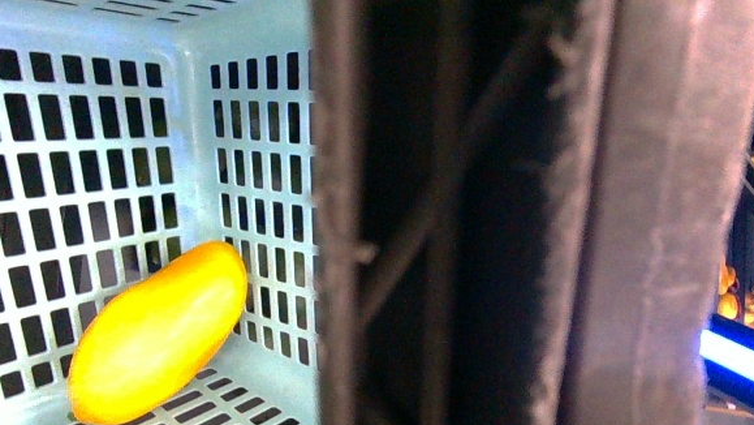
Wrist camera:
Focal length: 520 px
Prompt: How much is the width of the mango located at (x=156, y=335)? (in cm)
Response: I'd put it at 6.1cm.

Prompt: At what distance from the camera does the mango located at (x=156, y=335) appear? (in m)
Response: Its depth is about 0.278m.

